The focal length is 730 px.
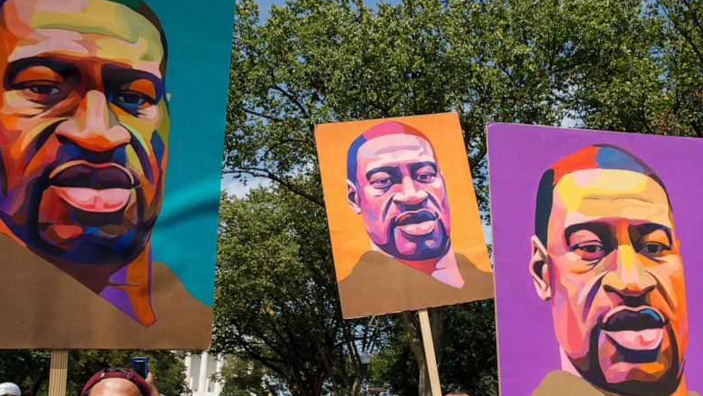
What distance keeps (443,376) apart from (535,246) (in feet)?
87.3

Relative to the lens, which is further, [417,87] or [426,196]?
[417,87]

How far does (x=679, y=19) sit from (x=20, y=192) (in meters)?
16.7

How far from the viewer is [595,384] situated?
4774mm

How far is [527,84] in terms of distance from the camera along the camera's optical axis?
16.6 m

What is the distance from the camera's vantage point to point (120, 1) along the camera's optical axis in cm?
424

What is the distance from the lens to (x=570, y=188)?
5171mm

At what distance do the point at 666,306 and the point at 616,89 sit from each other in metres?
11.4

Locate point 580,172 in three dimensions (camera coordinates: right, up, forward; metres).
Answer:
(1.66, 0.18, 5.26)

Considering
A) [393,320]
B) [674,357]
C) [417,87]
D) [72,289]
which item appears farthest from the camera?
[393,320]

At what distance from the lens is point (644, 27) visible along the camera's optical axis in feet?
56.7

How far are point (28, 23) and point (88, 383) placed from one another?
2.05m

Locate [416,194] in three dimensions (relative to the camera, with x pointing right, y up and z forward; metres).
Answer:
(0.52, 0.02, 5.74)

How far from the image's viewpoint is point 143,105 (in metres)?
4.23

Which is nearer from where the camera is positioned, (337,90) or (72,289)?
(72,289)

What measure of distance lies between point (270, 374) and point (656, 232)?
54.2m

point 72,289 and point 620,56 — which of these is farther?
point 620,56

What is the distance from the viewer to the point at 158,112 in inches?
168

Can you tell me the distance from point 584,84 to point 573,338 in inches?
524

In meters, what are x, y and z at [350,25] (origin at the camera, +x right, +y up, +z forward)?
(-0.02, 4.09, 17.35)

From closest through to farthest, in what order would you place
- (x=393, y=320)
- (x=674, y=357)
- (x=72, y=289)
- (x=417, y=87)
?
(x=72, y=289) < (x=674, y=357) < (x=417, y=87) < (x=393, y=320)

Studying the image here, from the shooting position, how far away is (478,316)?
29174mm

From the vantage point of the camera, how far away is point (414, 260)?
5492mm
